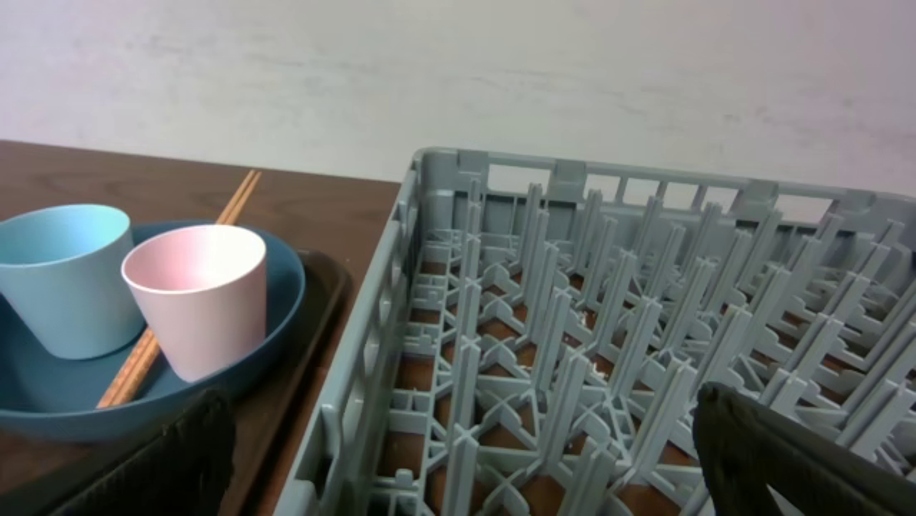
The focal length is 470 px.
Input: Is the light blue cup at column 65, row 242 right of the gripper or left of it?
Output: Left.
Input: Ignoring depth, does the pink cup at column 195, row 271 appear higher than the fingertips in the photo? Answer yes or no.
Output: Yes.
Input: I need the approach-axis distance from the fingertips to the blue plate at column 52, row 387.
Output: 15.2 cm more.
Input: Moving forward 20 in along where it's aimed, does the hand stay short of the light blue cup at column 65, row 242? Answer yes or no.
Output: no
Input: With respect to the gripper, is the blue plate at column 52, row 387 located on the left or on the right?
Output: That's left.
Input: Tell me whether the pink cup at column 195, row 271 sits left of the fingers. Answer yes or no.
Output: yes
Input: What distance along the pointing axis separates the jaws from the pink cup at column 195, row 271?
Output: Approximately 20.1 cm.
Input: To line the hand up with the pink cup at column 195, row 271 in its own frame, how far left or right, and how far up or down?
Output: The gripper should go 17.2 cm left and 6.5 cm down.
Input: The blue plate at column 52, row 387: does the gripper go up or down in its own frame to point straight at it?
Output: Move the gripper down.
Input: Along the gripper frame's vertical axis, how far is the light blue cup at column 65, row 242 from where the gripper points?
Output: You'd move 5.0 cm down.
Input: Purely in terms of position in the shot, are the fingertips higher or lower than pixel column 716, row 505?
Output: In the shot, the fingertips appear higher than pixel column 716, row 505.
